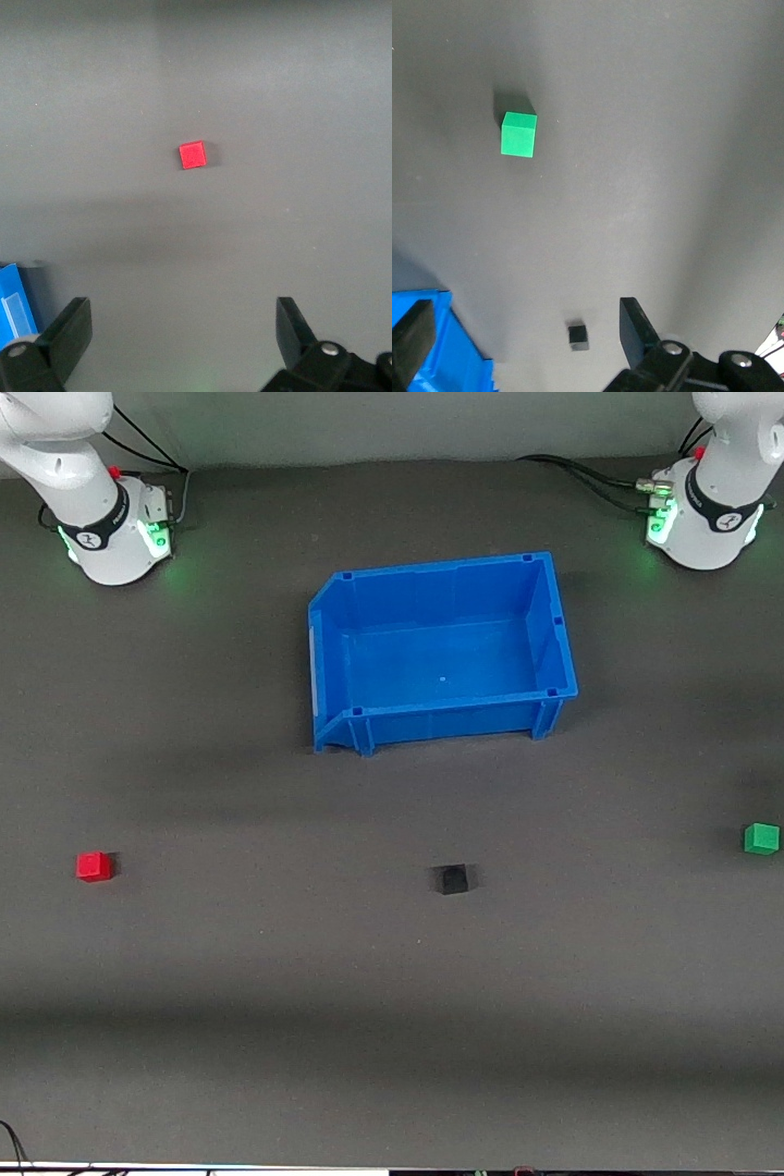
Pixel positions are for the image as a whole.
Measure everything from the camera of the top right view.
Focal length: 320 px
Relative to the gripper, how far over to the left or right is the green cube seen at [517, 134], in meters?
left: 0.023 meters
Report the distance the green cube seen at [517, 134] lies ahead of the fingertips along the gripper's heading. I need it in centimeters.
18.2 centimeters
